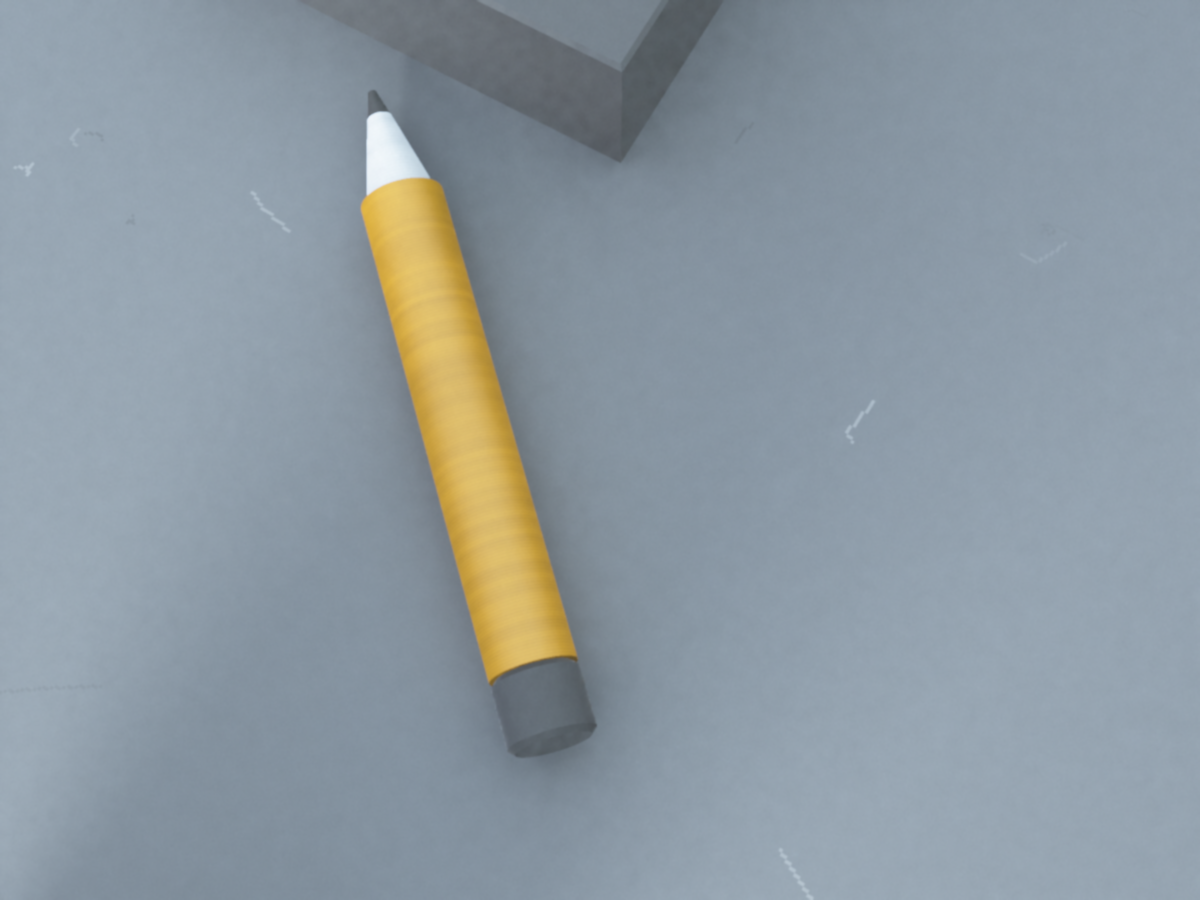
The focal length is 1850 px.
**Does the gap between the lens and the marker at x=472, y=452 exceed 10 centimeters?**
yes

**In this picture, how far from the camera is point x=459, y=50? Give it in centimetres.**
31.6 centimeters

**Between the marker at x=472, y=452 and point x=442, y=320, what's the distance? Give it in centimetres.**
2.3 centimeters

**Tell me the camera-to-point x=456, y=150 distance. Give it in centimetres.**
32.3 centimeters

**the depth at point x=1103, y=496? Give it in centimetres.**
30.1 centimeters

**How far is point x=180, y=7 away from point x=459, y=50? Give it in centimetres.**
5.5 centimeters

